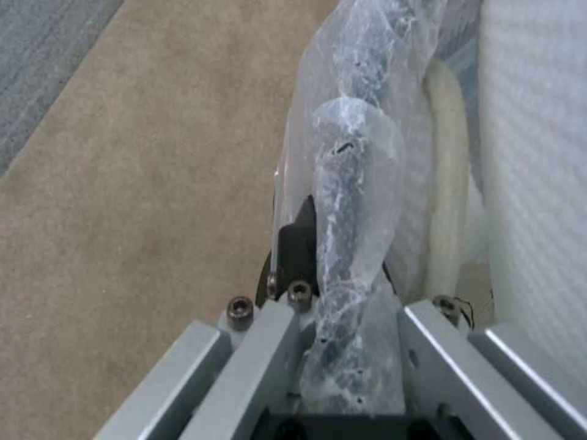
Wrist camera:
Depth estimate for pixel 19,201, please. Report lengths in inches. 18
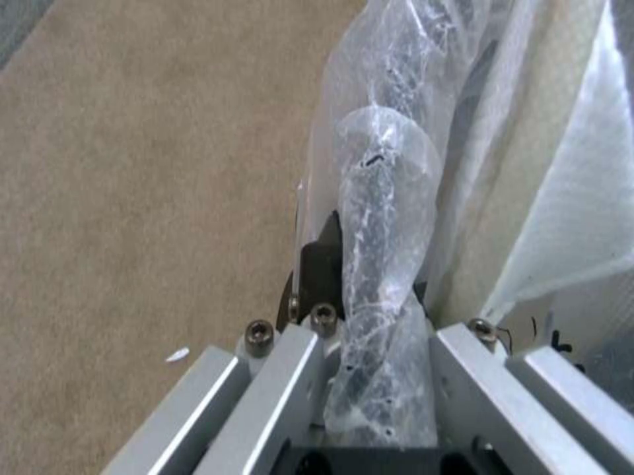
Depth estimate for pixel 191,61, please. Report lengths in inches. 23
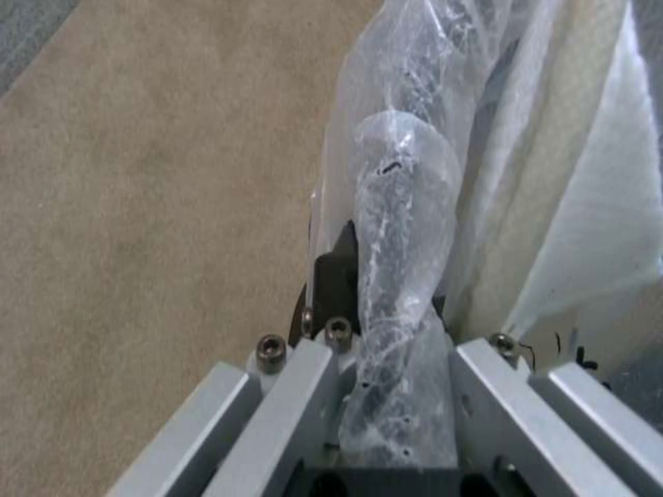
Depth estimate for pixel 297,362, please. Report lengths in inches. 3
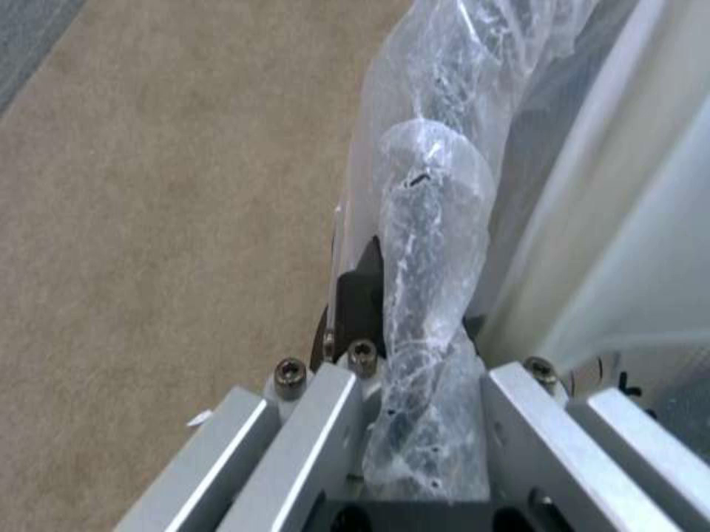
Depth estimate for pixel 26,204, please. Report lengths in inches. 19
